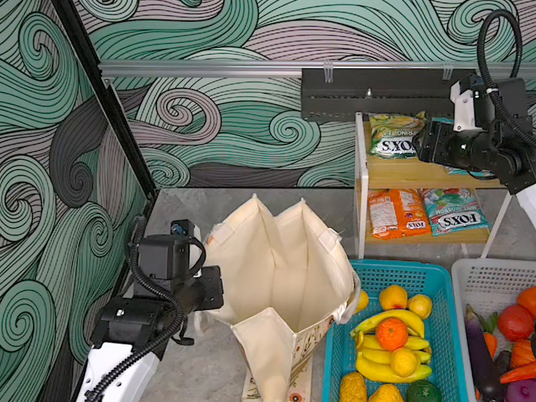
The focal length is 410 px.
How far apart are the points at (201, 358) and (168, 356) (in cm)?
7.6
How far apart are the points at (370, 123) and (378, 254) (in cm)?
37.5
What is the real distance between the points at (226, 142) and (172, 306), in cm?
72.4
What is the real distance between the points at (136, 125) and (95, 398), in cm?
85.4
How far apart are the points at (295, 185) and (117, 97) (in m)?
0.53
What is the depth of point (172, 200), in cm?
121.2
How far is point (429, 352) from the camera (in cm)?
88.2
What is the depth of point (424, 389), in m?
0.81
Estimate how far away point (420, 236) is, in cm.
91.6
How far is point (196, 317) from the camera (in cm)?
68.8
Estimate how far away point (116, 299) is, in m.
0.50
